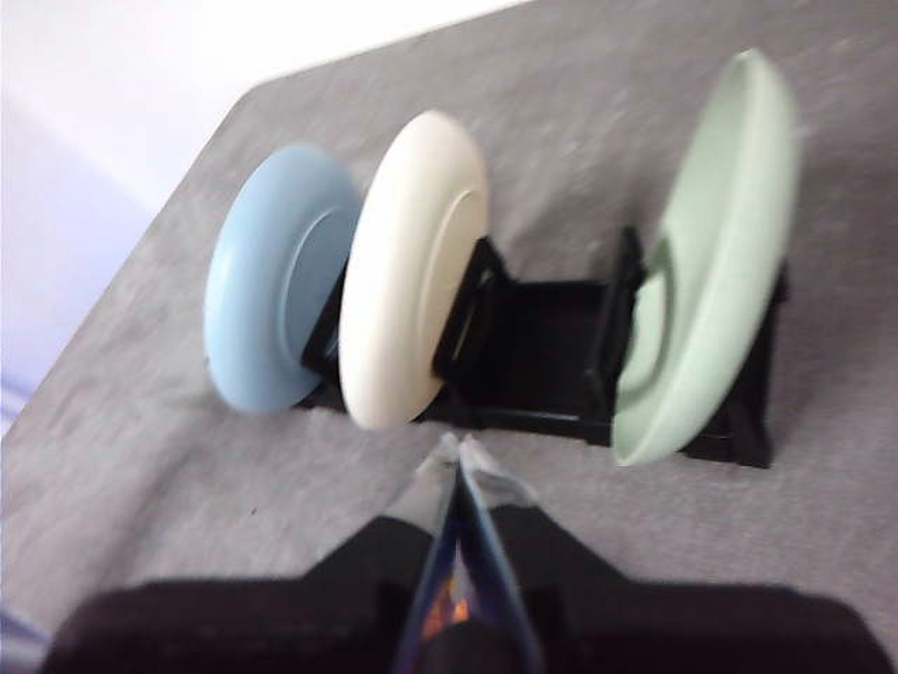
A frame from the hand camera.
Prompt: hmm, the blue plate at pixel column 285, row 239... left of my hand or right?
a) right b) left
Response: b)

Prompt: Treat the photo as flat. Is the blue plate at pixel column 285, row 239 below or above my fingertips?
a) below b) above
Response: b)

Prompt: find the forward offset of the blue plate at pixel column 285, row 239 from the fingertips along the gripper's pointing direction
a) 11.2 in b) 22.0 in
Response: a)

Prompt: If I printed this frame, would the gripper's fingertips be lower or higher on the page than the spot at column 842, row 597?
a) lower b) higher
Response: b)

